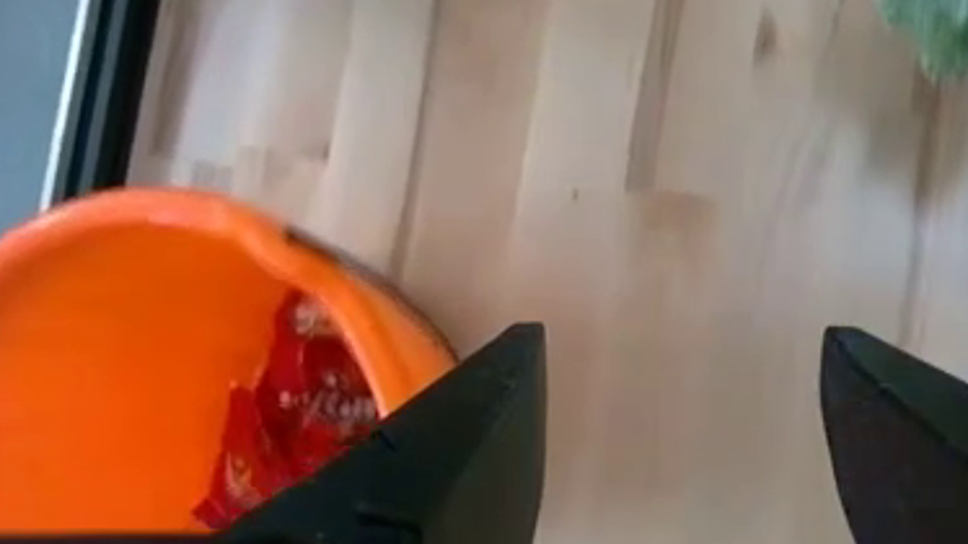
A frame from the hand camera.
Trimming one side off the image so that the part of the orange bucket at (x=94, y=332) is cut out, which side goes, the right or left? -> left
Imagine wiping the image blank with a sideways stroke beginning at the right border. Does the shiny red candy wrapper at (x=301, y=415) vanish ahead of the centre point? -> no
If you cut the photo in half but wanted to keep the part of the orange bucket at (x=94, y=332), which half would you throw away, left or right? -> right
